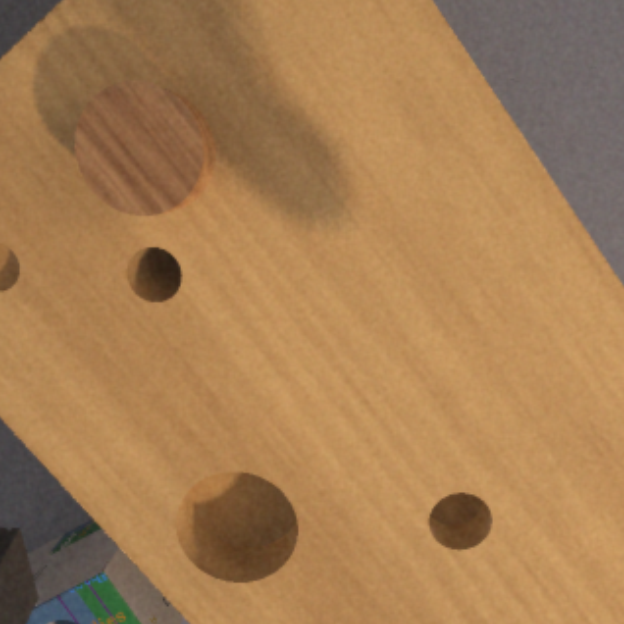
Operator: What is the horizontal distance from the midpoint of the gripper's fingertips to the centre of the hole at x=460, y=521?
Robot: 1.6 inches
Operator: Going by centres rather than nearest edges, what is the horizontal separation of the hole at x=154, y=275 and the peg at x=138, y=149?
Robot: 1.1 inches
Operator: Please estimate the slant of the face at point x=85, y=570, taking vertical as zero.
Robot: 0°
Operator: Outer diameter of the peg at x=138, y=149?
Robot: 1.1 inches
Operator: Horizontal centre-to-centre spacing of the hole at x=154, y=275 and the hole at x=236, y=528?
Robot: 2.7 inches
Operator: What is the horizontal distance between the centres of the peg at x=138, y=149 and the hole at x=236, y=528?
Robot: 3.8 inches
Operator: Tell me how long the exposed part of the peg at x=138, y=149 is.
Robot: 0.5 inches
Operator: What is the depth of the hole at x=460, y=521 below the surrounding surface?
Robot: 0.5 inches
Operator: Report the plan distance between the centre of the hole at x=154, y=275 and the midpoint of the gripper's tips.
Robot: 2.3 inches
